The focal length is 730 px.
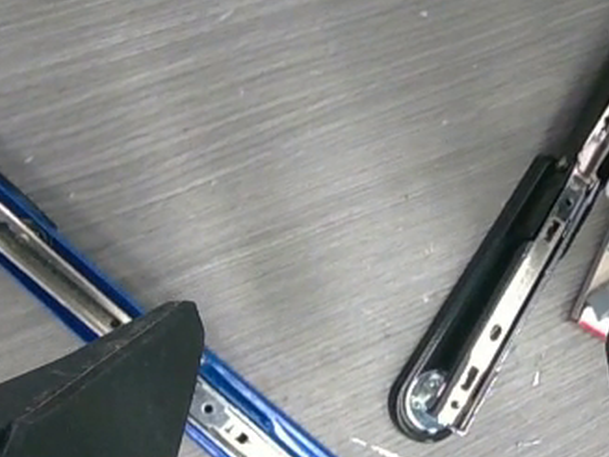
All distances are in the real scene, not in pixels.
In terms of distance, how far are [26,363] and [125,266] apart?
0.180ft

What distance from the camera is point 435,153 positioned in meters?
0.347

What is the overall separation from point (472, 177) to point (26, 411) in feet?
0.936

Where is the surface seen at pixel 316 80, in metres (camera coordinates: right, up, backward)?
(0.006, 0.068, -0.339)

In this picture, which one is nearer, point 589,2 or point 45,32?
point 45,32

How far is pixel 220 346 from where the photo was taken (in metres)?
0.330

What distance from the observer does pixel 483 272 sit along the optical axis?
0.340m

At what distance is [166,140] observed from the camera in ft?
1.078

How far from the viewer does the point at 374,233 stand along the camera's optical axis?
1.120 ft

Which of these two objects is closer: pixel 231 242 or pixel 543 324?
pixel 231 242

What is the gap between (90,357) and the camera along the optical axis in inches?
4.47

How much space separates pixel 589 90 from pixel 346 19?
0.131 metres

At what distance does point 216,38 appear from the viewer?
0.333m

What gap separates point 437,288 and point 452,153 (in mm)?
66

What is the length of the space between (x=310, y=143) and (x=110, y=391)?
9.43 inches

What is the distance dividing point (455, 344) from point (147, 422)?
0.761 ft

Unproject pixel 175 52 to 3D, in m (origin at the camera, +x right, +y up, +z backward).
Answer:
(-0.055, 0.077, -0.330)

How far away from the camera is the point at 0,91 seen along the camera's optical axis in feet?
1.046

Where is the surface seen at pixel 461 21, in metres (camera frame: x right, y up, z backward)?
(0.077, 0.102, -0.351)

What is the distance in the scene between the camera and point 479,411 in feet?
1.142
